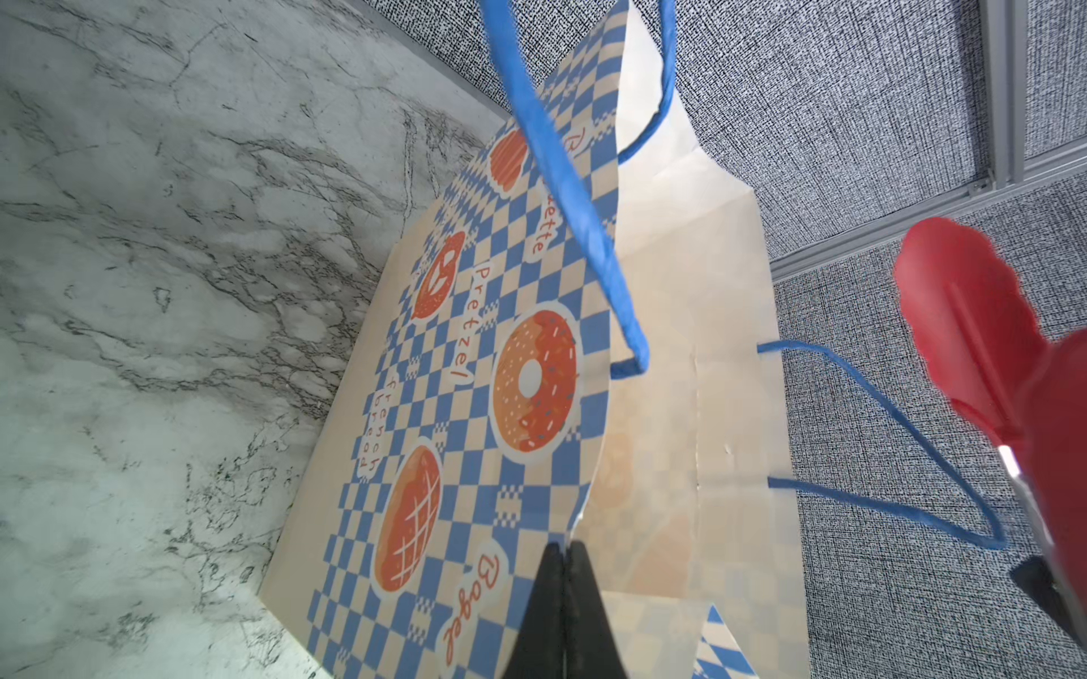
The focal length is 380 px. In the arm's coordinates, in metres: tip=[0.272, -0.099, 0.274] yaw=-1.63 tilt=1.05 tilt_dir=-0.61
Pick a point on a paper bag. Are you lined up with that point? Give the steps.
Paper bag: pixel (450, 472)
Spot straight below the gripper: (311, 516)
Offset right in the picture ≈ -0.003 m
Offset up in the picture ≈ 0.021 m
Picture right, in the arm's axes = (cos(yaw), sin(yaw)) = (cos(-1.63), sin(-1.63)) = (-0.059, -0.998)
Picture up, in the arm's axes = (-sin(yaw), cos(yaw)) = (0.998, -0.059)
Move = offset right × picture right + offset up × picture up = -0.003 × (-0.059, -0.998) + 0.021 × (0.998, -0.059) = (0.021, 0.002) m
New position = tip + move = (0.272, -0.099) + (0.021, 0.002) = (0.293, -0.097) m
Length of the move = √(0.021² + 0.002²) = 0.021 m
Lined up (within 0.02 m)? 0.021 ≥ 0.02, so no
